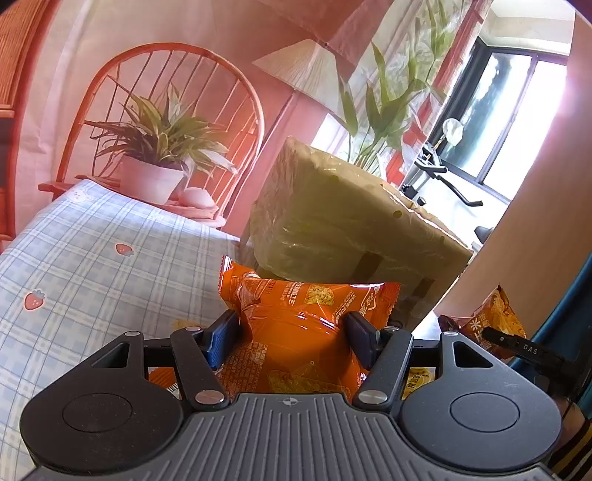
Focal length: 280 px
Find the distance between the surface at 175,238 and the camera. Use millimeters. Around 418 millimeters.
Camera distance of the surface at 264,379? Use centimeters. It's about 11.4 centimeters away.
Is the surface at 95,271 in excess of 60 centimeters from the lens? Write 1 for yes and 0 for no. 0
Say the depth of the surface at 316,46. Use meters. It's 0.472 meters away.
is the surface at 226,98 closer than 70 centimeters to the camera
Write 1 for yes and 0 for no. 1
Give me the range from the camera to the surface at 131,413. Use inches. I'd say 1.9 inches.
